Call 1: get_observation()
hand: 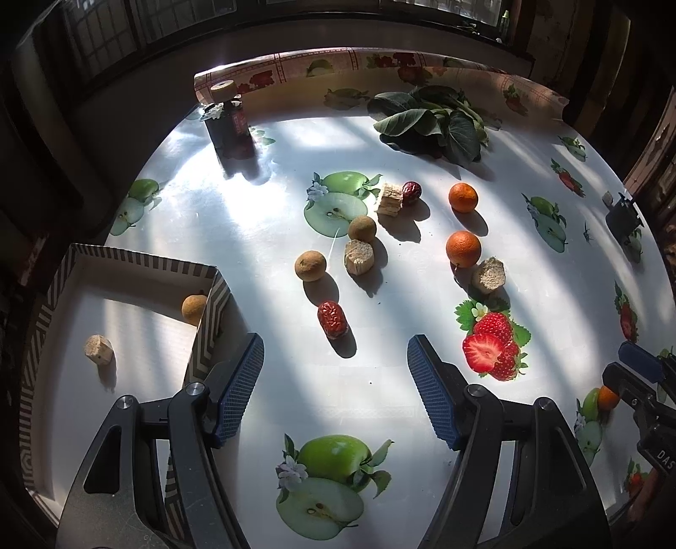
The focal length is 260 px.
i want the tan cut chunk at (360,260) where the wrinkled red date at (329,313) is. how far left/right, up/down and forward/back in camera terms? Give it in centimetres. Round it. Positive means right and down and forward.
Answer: (-2, +4, -2)
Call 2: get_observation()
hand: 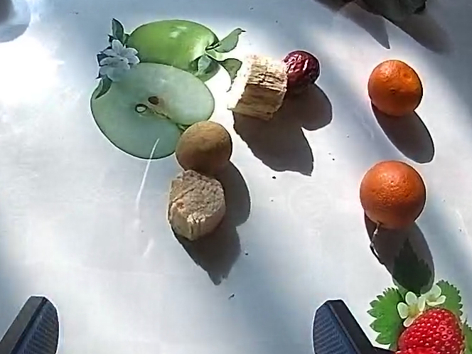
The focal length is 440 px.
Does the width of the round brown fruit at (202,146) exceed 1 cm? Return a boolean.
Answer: true
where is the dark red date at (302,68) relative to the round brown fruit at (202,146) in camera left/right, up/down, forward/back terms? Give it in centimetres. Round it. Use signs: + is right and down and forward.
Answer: (+5, -4, +3)
